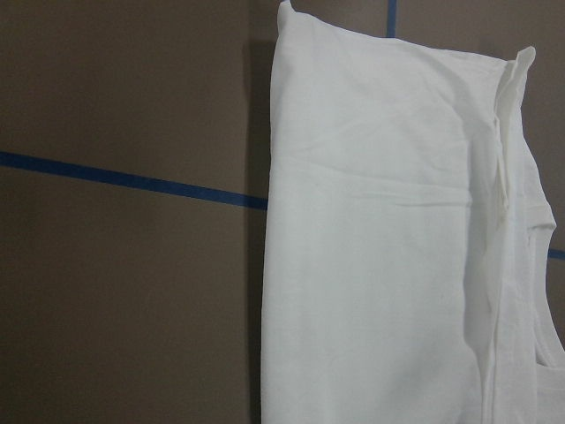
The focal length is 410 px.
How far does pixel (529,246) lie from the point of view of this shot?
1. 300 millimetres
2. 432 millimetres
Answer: 2
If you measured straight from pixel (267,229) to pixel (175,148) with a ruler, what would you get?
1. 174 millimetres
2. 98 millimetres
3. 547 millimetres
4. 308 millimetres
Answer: 2
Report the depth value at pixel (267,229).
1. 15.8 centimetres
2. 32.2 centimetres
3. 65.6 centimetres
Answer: 2
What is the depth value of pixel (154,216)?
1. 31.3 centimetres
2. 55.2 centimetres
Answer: 1
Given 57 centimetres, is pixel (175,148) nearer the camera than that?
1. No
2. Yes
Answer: 2
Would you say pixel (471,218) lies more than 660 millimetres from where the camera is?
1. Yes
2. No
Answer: 2
